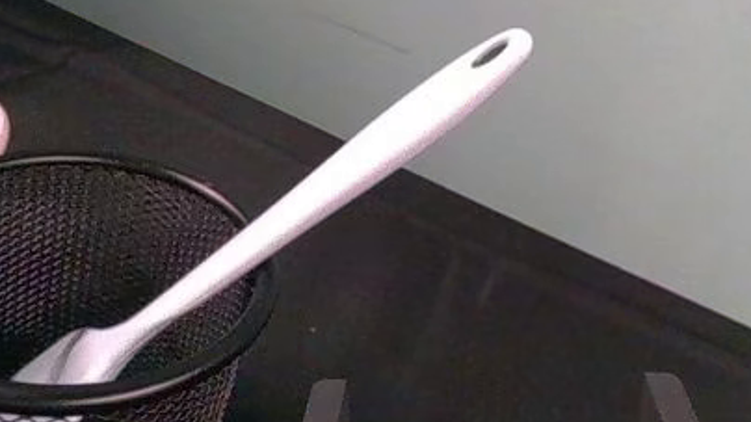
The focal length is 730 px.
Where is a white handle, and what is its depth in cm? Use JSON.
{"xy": [456, 92], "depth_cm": 18.5}
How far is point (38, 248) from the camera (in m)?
0.212
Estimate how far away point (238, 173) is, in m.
0.396
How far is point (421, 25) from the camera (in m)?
0.737
